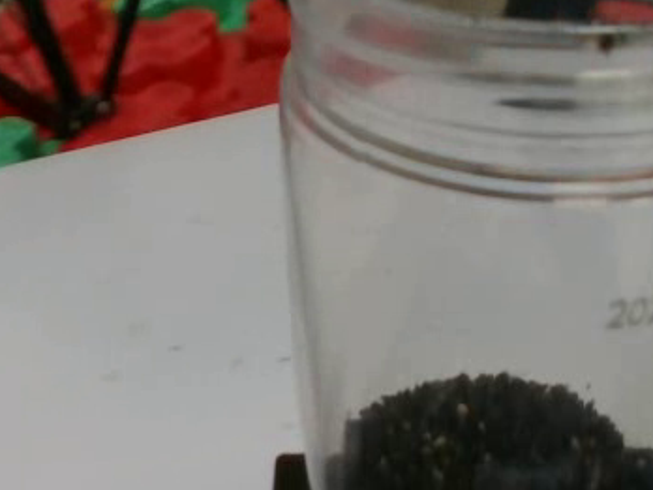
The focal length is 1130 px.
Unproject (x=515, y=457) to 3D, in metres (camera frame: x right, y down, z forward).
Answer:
(0.022, 0.024, 0.131)

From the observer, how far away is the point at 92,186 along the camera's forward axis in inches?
29.83

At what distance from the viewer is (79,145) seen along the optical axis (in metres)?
0.941

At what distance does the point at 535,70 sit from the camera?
4.20 inches

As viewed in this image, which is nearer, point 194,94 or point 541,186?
point 541,186

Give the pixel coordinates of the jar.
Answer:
[543, 256]

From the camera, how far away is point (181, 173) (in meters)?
0.741

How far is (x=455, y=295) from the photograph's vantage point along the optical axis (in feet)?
0.401

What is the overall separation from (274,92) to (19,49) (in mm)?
357

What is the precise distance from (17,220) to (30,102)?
0.181 metres

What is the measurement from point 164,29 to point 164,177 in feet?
1.291

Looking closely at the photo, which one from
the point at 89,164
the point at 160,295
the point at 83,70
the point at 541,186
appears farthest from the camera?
the point at 83,70

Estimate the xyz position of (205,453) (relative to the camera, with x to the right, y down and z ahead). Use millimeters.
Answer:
(-55, 95, 507)

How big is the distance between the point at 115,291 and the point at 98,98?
0.357 metres

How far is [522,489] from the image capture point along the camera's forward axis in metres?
0.133

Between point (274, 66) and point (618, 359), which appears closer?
point (618, 359)

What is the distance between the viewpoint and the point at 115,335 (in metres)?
0.604

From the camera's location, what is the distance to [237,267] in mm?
630
